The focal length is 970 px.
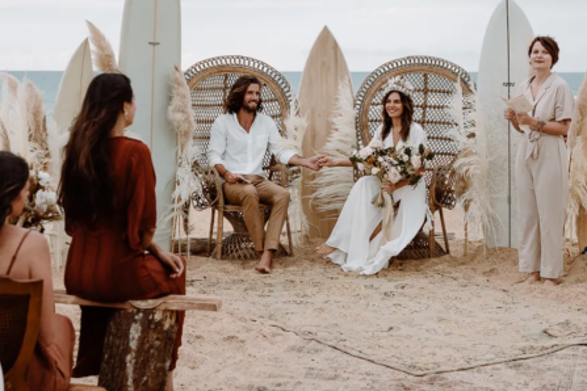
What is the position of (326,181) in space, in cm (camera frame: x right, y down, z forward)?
(29, -12, 845)

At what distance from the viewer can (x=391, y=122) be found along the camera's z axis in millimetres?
8016

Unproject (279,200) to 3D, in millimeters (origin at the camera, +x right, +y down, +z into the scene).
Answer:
(-111, 35, 7818)

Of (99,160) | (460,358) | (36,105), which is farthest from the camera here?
(36,105)

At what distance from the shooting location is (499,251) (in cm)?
810

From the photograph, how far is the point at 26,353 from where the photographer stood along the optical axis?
301cm

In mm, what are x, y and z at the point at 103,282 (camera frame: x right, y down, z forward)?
(-762, 349, 3986)

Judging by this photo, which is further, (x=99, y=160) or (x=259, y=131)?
(x=259, y=131)

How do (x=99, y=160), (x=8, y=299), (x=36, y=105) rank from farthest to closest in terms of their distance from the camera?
(x=36, y=105), (x=99, y=160), (x=8, y=299)

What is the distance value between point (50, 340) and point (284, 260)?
4.79 m

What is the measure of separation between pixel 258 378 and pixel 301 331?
1.01 meters

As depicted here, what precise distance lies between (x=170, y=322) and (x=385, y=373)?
4.83 feet

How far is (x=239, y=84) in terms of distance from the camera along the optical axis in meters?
7.95

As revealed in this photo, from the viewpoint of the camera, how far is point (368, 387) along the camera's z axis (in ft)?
15.7

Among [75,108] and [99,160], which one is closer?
[99,160]

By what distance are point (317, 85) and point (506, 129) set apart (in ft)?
5.71

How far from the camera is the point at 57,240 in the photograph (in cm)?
765

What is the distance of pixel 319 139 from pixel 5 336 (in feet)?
18.6

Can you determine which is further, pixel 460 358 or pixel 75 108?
pixel 75 108

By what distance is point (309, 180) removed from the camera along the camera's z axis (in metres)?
8.48

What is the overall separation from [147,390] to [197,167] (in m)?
4.25

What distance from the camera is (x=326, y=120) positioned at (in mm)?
8590

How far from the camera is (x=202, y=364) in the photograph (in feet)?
17.0
